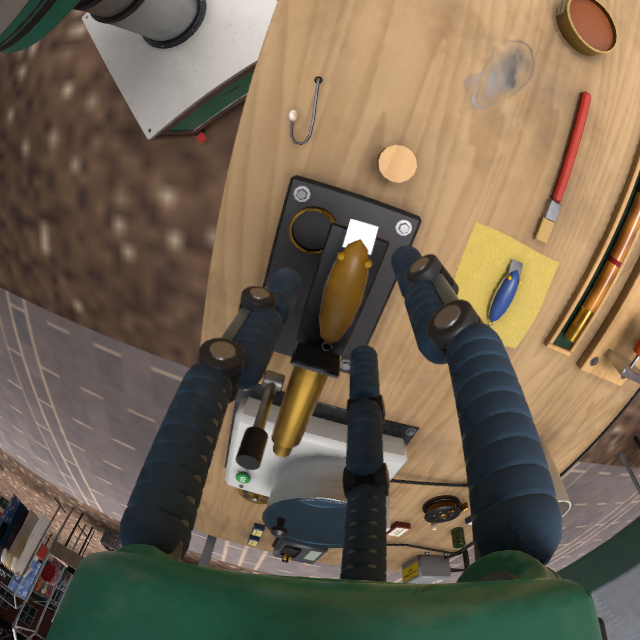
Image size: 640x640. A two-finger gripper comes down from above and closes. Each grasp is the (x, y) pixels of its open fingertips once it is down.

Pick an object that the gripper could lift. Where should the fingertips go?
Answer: [[488, 283], [516, 296]]

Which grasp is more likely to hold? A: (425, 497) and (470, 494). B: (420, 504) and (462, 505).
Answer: B

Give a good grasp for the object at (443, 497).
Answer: [[418, 514], [464, 505]]

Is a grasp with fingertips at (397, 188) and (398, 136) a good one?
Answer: No

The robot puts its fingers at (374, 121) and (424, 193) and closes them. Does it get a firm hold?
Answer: Yes

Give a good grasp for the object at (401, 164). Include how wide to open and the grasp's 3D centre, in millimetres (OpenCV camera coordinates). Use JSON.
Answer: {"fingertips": [[349, 150], [436, 165]], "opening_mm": 79, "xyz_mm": [66, -145, 269]}

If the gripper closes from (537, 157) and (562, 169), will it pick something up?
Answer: No

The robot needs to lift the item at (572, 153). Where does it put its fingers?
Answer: [[553, 158], [575, 171]]

